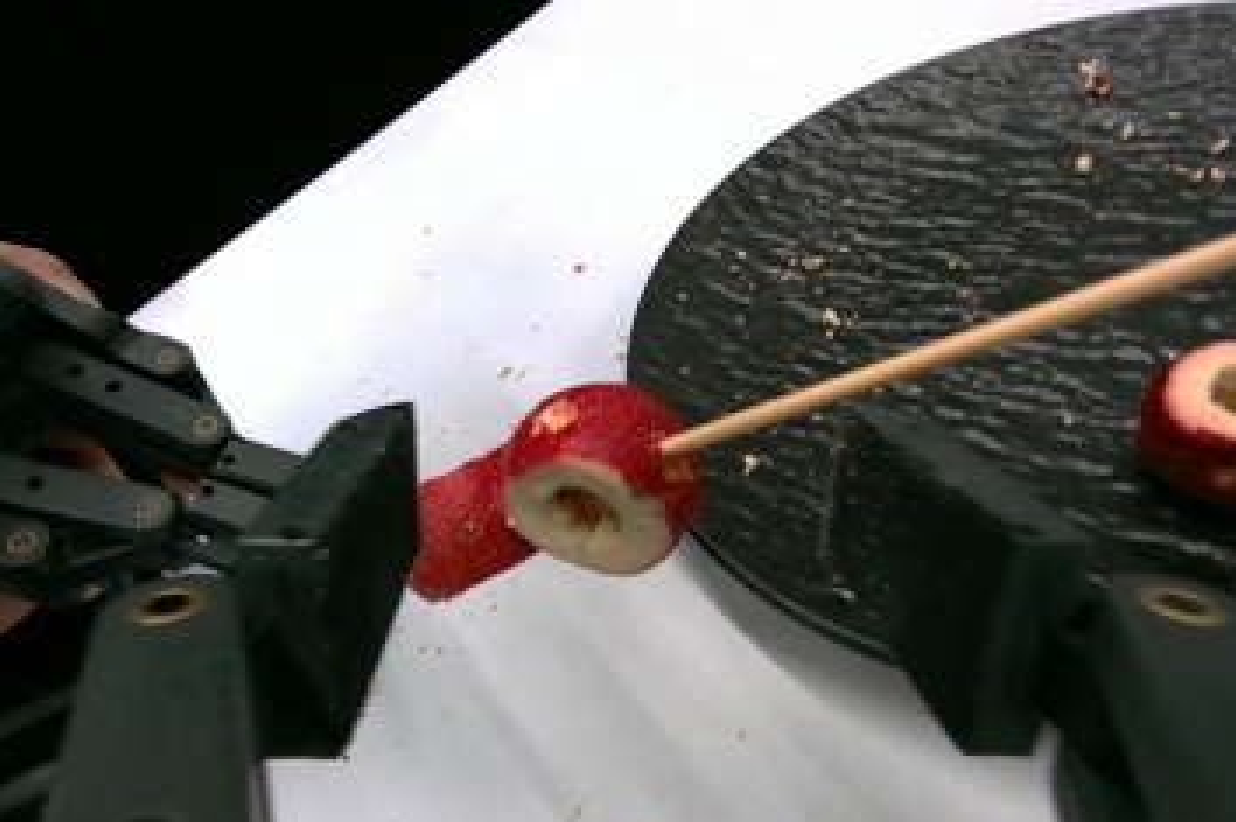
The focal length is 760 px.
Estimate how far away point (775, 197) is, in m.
0.244
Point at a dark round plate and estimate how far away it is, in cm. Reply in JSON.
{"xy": [978, 187], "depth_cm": 21.8}
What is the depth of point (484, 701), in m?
0.196
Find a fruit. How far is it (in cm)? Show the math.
Pixel: (1223, 407)
Endpoints: (1221, 344), (1221, 501)
Apparent size = 501 - 344 = 157 px
Physical size ≈ 3.0 cm
Depth = focal length · physical size / apparent size = 760 · 3.0 / 157 = 14.5 cm
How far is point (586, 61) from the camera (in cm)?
42.9
